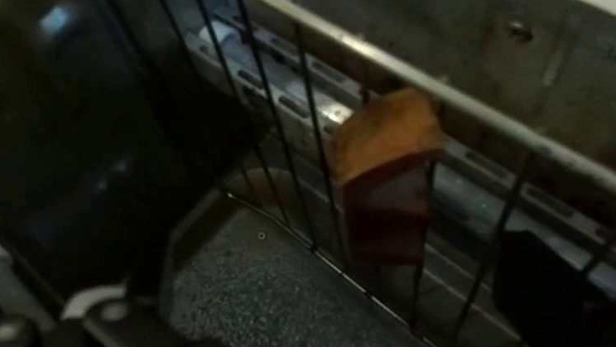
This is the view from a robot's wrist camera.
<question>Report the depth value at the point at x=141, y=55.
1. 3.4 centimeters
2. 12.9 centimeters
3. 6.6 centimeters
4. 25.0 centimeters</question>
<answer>4</answer>
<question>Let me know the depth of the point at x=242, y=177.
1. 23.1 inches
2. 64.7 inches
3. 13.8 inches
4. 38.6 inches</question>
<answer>3</answer>
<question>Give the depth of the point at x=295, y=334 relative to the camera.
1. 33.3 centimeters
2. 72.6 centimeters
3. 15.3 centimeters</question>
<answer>1</answer>
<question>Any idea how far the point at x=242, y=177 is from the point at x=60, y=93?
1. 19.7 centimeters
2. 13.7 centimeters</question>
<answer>2</answer>
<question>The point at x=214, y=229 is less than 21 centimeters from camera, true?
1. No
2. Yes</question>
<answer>1</answer>
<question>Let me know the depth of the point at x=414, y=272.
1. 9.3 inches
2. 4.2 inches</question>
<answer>1</answer>
